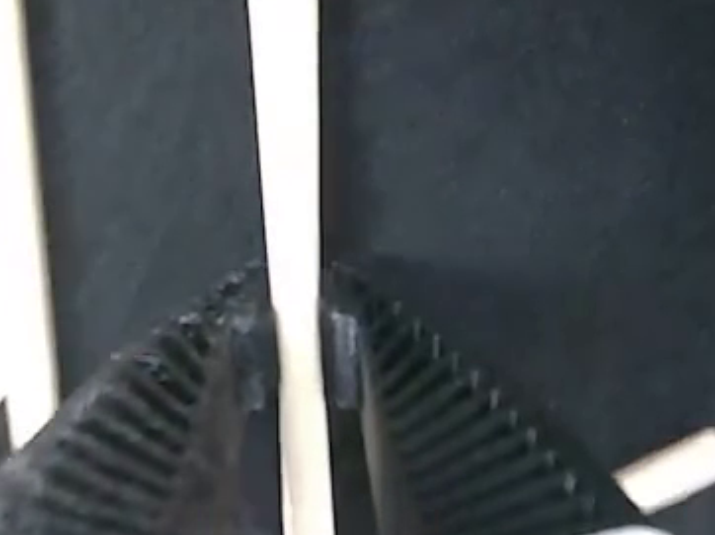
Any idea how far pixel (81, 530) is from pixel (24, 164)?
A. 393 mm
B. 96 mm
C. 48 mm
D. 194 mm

C.

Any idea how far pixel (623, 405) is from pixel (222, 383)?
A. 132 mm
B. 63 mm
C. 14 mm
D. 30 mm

B.

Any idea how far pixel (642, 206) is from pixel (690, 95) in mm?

16 mm

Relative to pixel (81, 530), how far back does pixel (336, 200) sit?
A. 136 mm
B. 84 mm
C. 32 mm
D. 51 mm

C.

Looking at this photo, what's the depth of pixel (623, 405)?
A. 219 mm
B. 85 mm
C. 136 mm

C.

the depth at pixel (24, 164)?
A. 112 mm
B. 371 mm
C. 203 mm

A.

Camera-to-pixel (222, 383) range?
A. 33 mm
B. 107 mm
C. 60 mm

B.

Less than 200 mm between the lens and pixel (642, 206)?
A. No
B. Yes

B.

